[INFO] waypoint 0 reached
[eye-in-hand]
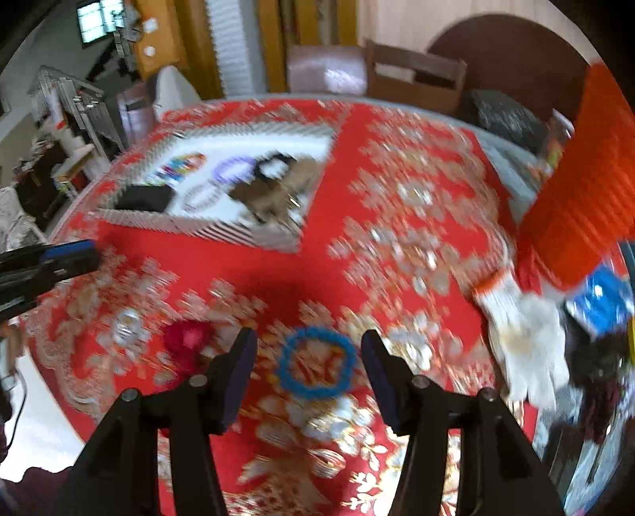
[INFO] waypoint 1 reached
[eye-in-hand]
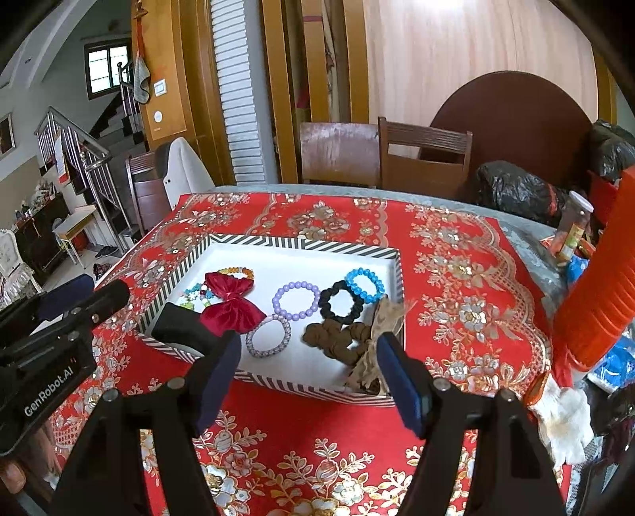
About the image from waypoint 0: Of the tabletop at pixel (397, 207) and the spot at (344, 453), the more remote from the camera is the tabletop at pixel (397, 207).
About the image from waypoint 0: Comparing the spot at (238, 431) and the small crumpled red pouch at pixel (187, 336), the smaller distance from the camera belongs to the spot at (238, 431).
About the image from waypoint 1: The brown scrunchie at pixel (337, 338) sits 0.265 m from the camera.
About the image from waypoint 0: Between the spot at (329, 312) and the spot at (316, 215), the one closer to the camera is the spot at (329, 312).
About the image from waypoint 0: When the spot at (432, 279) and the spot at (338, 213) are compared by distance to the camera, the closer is the spot at (432, 279).
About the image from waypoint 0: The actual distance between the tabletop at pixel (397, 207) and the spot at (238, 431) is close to 0.288 m.
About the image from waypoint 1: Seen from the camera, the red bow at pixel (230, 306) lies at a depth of 0.291 m.
